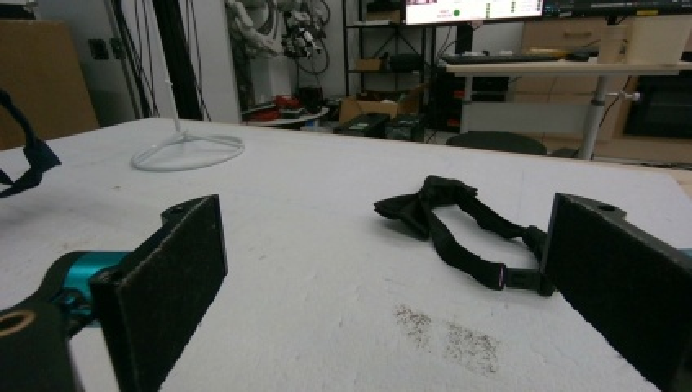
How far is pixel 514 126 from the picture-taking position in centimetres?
171.6

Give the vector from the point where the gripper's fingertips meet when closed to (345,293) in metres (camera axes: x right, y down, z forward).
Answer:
(-0.009, 0.048, 0.087)

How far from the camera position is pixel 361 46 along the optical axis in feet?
10.399

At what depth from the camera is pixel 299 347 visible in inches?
6.53

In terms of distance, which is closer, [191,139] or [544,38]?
[191,139]

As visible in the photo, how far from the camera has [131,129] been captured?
23.77 inches

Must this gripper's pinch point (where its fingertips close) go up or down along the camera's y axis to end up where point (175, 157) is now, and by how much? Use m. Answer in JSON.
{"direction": "up", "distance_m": 0.054}

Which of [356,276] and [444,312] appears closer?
[444,312]

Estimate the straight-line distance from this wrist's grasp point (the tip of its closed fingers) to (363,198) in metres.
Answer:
0.199

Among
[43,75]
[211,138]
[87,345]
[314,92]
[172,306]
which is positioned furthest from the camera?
[314,92]

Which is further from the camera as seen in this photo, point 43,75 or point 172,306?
point 43,75

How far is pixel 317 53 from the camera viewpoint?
2984mm

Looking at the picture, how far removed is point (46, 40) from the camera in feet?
5.019

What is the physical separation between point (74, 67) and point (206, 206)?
2.053 meters

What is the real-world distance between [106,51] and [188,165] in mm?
1927

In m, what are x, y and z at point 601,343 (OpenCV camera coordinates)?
(0.116, 0.067, 0.160)

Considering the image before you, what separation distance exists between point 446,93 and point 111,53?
2147 mm

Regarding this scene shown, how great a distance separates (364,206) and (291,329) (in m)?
0.139

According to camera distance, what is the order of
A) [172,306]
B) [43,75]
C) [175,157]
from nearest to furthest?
[172,306], [175,157], [43,75]

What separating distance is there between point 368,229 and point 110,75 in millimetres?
2177

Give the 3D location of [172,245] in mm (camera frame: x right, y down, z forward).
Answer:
(-34, 10, 69)

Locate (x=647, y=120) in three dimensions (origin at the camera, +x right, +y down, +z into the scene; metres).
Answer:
(1.656, -0.414, 1.937)

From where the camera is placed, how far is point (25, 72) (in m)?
1.481

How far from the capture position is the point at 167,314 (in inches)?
2.64

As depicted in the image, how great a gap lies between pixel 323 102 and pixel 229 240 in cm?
309.4

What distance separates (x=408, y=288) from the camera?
0.201m

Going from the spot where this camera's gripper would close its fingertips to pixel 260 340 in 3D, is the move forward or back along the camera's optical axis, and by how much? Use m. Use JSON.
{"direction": "forward", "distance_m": 0.058}
